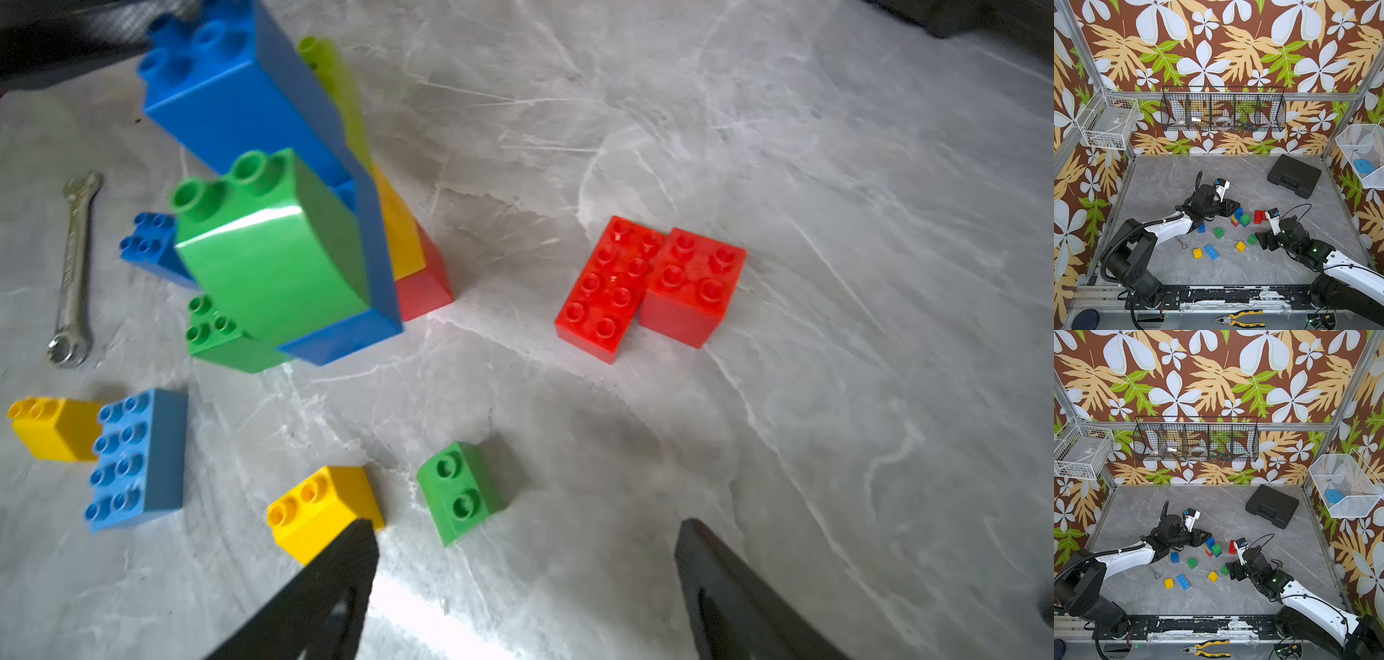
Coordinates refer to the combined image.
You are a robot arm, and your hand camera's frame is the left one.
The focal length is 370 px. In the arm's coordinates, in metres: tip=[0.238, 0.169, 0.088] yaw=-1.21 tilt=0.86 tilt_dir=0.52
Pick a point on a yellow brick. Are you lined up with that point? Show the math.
Yellow brick: pixel (319, 509)
Where the gripper would land if lowered vertically: (559, 519)
Gap right in the picture: about -0.101 m
Gap up in the picture: about 0.003 m
Picture right, in the arm's axes = (cos(yaw), sin(yaw)) = (cos(-1.21), sin(-1.21)) = (0.353, -0.936)
Picture up, in the arm's axes = (-sin(yaw), cos(yaw)) = (0.936, 0.353)
Move = gap right * picture right + gap up * picture up = -0.101 * (0.353, -0.936) + 0.003 * (0.936, 0.353) = (-0.033, 0.096) m
Target = tip + move = (0.238, 0.169) + (-0.033, 0.096) = (0.205, 0.265) m
Length of the move = sqrt((-0.033)^2 + 0.096^2) = 0.102 m
Lined up (within 0.02 m)? 0.102 >= 0.02, so no
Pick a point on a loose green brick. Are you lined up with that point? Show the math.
Loose green brick: pixel (459, 491)
Where the gripper would land if lowered vertically: (559, 519)
Gap right in the picture: about -0.039 m
Gap up in the picture: about 0.010 m
Picture right, in the arm's axes = (cos(yaw), sin(yaw)) = (cos(-1.21), sin(-1.21)) = (0.353, -0.936)
Picture up, in the arm's axes = (-sin(yaw), cos(yaw)) = (0.936, 0.353)
Move = gap right * picture right + gap up * picture up = -0.039 * (0.353, -0.936) + 0.010 * (0.936, 0.353) = (-0.004, 0.040) m
Target = tip + move = (0.238, 0.169) + (-0.004, 0.040) = (0.234, 0.209) m
Length of the move = sqrt((-0.004)^2 + 0.040^2) = 0.040 m
Lined up (within 0.02 m)? 0.040 >= 0.02, so no
